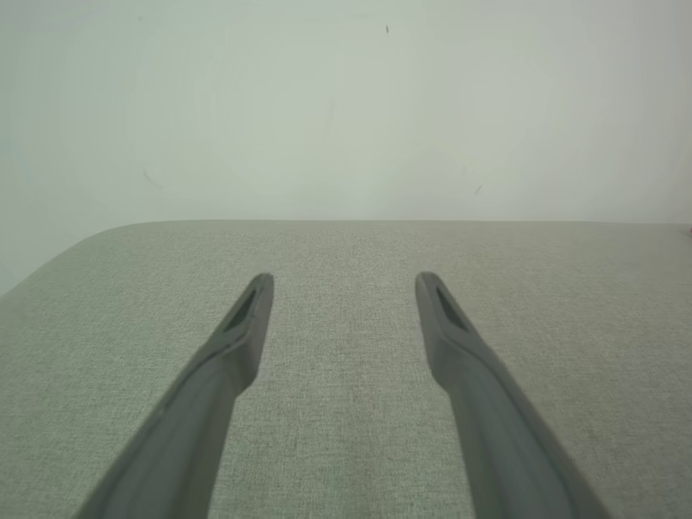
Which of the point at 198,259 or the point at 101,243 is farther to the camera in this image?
the point at 101,243

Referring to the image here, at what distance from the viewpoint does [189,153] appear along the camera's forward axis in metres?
0.596

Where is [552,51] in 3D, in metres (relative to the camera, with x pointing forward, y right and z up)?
(0.557, 0.328, 0.331)

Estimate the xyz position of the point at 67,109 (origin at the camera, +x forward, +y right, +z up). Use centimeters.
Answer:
(55.2, -45.5, 24.7)

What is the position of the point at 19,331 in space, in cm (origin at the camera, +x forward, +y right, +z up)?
(27.7, -27.7, -6.0)

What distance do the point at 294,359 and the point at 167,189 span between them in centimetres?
50.9

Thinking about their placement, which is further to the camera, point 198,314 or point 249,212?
point 249,212

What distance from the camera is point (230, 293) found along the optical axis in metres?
0.310

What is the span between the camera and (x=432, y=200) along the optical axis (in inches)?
25.84

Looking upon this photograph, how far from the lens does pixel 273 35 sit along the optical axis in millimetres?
530

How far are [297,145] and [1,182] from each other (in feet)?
1.764

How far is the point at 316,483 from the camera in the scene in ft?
0.585

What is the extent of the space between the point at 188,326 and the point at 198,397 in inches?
9.07

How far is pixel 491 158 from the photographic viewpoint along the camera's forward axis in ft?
2.060

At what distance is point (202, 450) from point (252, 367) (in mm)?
25

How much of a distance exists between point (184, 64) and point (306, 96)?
7.63 inches

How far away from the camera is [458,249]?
395 millimetres

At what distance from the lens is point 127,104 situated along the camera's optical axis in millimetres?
556

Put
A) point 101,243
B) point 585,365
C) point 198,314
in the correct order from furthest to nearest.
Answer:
point 101,243
point 198,314
point 585,365

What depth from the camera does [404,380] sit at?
23.0 cm

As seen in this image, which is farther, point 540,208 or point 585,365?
point 540,208

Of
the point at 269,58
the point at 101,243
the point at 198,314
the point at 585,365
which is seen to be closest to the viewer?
the point at 585,365

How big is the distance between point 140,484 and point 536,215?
75.5 centimetres
